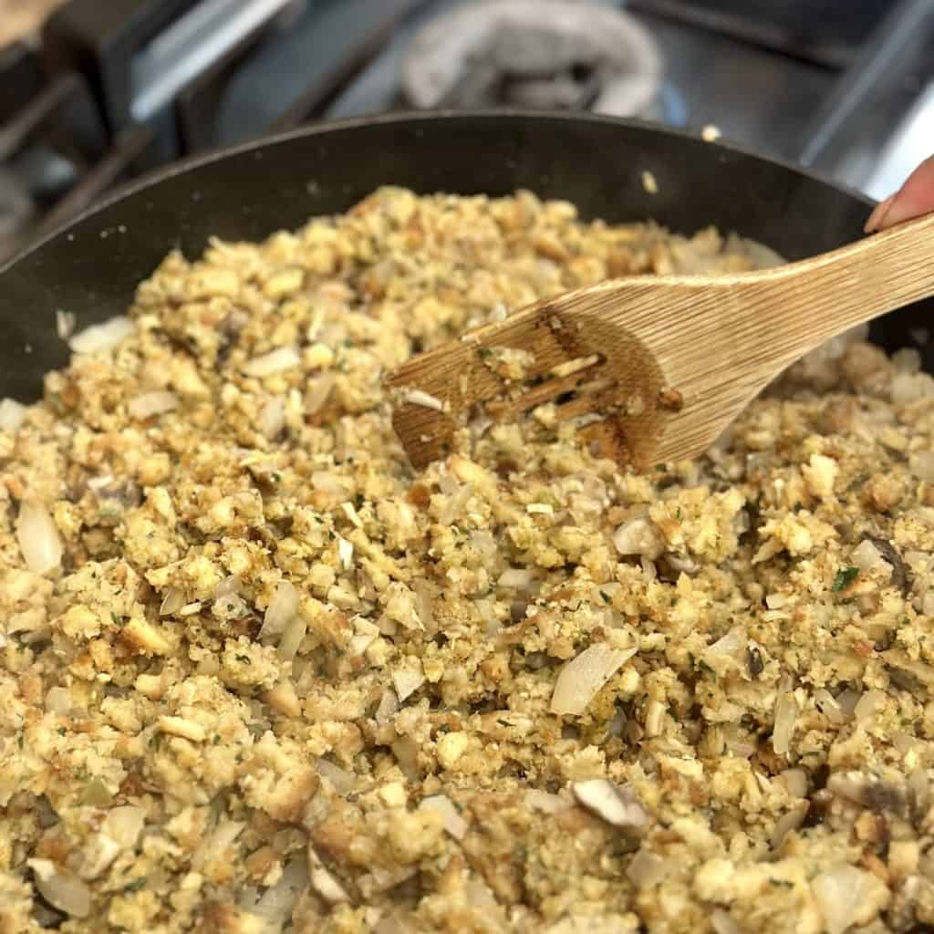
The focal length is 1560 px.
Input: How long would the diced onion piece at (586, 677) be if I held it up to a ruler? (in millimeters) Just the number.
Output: 21
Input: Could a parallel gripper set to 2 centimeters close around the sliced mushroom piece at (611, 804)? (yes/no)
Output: yes
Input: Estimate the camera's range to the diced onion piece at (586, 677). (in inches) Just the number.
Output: 12.1
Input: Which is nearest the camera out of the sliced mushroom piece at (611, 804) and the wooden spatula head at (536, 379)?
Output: sliced mushroom piece
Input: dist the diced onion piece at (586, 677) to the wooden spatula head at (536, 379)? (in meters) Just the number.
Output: 0.075
